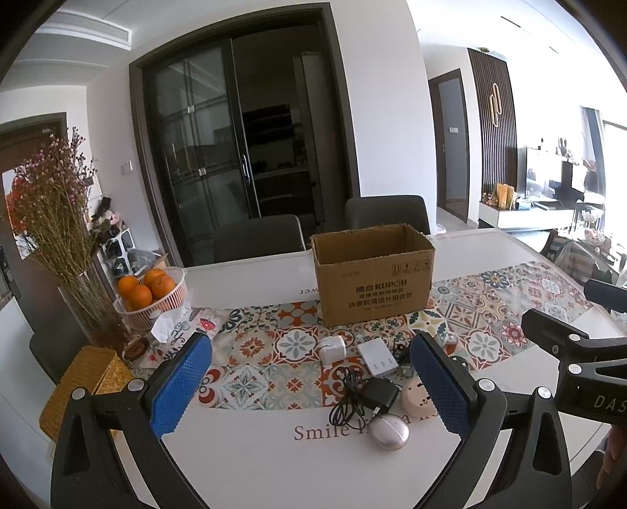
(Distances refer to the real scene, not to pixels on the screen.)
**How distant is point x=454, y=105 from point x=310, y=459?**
approximately 4.10 m

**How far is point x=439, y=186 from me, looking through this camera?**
approximately 3.41 m

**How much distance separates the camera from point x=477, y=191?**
approximately 2.37 m

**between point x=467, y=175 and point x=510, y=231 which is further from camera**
point x=467, y=175

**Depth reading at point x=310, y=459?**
approximately 0.26 m

